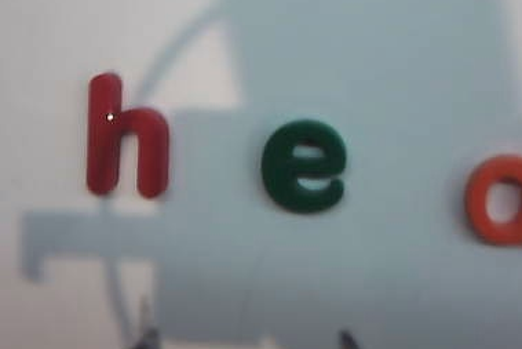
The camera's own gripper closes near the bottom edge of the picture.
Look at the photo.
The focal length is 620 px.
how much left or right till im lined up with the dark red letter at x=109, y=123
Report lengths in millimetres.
left 44 millimetres
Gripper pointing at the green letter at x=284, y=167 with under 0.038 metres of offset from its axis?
yes
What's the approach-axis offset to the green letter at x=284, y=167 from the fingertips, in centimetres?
6.5 centimetres
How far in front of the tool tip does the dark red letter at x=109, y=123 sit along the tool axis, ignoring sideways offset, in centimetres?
7.3 centimetres
